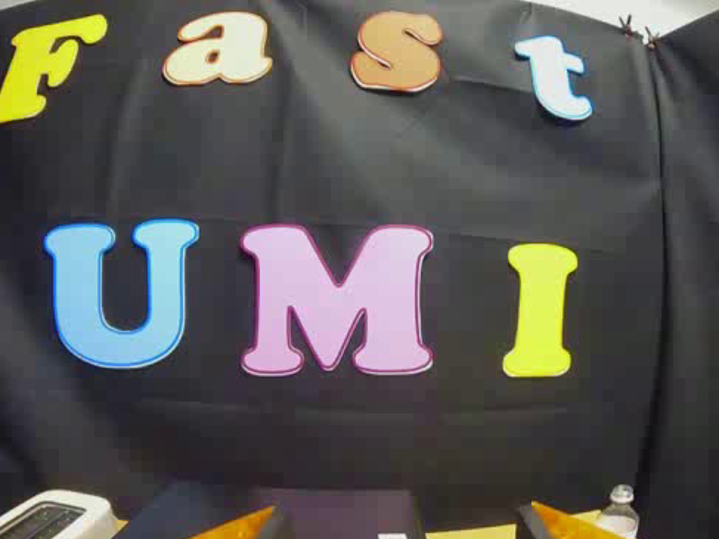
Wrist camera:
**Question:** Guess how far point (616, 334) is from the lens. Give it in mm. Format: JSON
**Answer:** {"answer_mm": 965}

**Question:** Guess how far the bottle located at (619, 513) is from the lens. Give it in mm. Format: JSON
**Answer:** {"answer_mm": 473}

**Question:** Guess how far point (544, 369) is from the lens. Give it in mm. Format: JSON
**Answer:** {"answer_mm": 928}

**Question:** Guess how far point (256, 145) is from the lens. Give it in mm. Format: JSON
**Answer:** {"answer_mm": 911}

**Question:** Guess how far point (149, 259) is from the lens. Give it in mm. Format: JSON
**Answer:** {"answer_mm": 851}

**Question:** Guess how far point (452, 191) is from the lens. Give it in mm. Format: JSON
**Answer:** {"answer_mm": 953}

